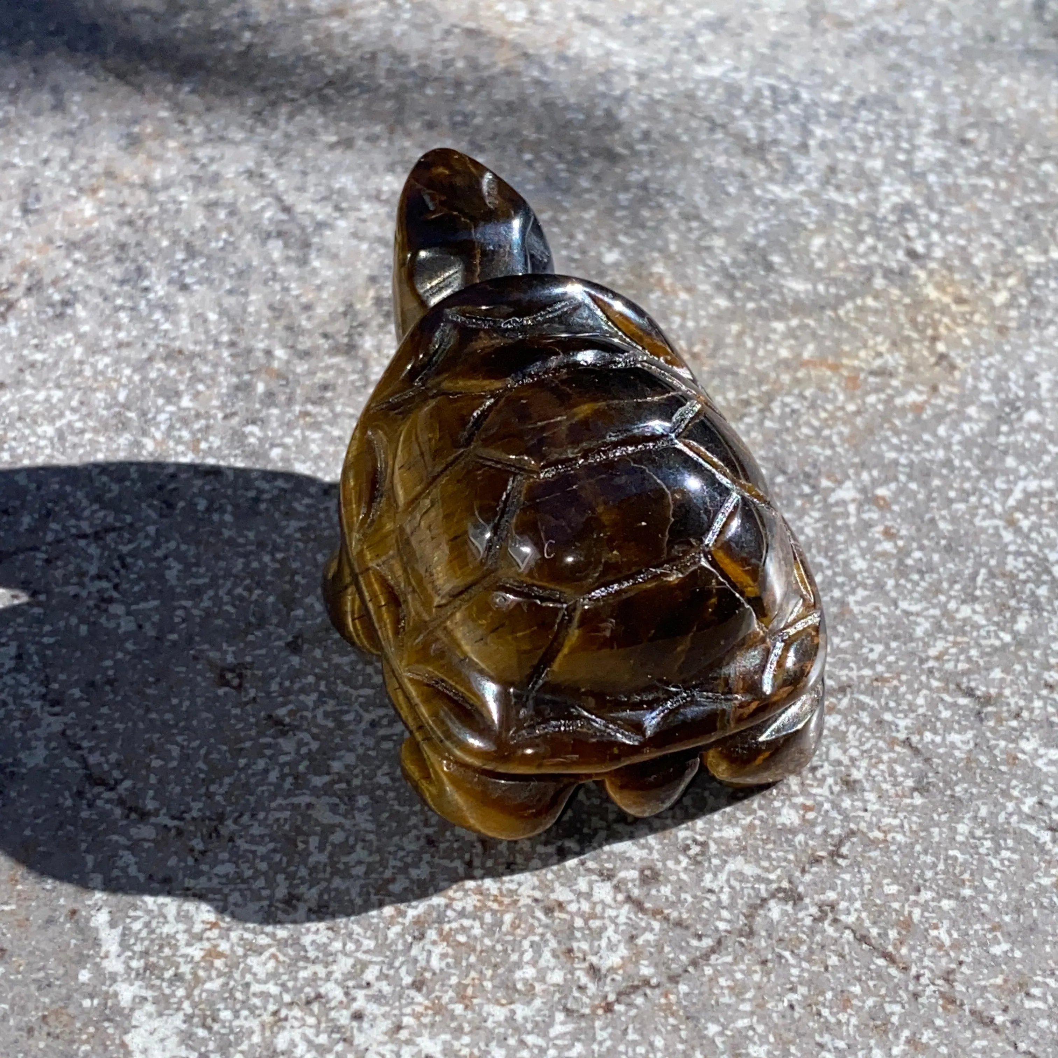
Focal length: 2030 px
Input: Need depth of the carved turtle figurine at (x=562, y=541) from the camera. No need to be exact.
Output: 0.13 meters
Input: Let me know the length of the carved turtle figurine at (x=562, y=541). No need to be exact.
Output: 0.04 meters
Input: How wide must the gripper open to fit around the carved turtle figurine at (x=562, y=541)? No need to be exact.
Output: 0.03 meters
